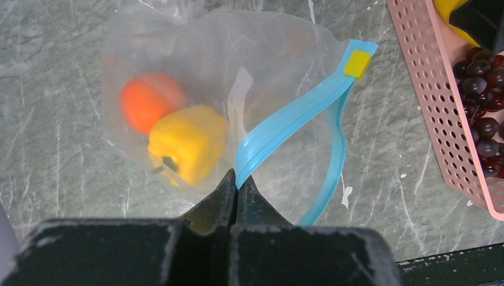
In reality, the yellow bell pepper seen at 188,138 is 81 mm wide.
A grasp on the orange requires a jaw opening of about 70 mm.
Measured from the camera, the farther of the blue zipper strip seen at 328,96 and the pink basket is the pink basket.
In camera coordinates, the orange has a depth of 276 mm.
